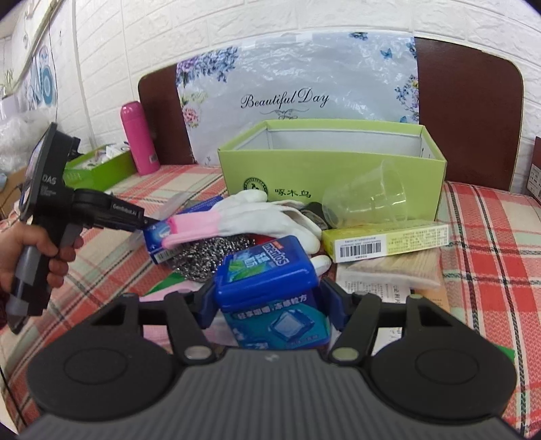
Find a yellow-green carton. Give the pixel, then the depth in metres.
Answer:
(389, 239), 0.203 metres

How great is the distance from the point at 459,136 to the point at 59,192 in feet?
1.787

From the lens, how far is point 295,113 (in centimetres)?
42.5

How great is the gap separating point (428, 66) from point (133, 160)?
70.3 cm

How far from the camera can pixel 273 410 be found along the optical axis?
0.039 meters

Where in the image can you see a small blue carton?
(159,237)

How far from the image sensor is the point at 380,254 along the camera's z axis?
0.203 m

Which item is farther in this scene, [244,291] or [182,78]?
[182,78]

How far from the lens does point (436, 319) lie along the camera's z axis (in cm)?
6.9

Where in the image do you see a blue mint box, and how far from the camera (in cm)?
(267, 271), 11.7 cm

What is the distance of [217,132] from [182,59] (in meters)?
0.208

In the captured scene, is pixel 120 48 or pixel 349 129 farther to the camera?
pixel 120 48

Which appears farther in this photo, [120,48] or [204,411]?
[120,48]

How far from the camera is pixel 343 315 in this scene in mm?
91

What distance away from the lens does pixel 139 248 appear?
12.25 inches

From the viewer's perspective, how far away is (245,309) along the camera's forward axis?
0.113 metres

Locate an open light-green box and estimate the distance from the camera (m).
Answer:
(338,169), 0.274 m

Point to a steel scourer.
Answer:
(210, 254)

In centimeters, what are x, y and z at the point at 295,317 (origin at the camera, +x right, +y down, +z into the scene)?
(1.1, 4.7, 11.6)

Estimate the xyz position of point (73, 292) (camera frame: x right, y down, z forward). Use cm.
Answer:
(-25.8, 9.4, 24.1)

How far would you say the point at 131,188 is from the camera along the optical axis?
1.655 feet

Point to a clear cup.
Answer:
(365, 200)

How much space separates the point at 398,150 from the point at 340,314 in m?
0.361
